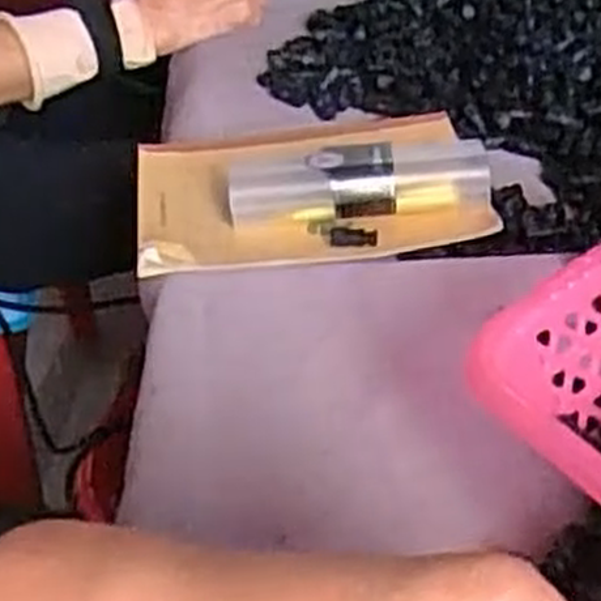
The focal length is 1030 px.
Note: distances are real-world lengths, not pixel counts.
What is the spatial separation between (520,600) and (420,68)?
1.912 feet

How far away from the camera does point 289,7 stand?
904mm

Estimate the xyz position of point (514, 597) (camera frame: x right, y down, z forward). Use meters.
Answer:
(0.051, 0.070, 0.251)

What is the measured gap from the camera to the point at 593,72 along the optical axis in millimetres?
729

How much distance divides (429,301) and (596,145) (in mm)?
205

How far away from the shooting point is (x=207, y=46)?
2.807ft

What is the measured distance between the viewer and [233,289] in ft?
1.871

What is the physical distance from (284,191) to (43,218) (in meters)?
0.344

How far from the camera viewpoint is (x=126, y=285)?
91.6cm

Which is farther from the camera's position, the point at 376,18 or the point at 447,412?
the point at 376,18

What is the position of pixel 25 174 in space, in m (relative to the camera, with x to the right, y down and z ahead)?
(-0.227, -0.107, 0.884)

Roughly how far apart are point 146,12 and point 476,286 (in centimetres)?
43.5

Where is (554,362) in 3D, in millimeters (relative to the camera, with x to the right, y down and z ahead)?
(107, 26, 432)

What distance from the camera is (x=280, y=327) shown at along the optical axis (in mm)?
539

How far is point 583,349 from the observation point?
1.418ft

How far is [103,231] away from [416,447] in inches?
19.52

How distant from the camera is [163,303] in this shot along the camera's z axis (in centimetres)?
55.8

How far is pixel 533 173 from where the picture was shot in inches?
26.68

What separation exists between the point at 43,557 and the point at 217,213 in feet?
1.256
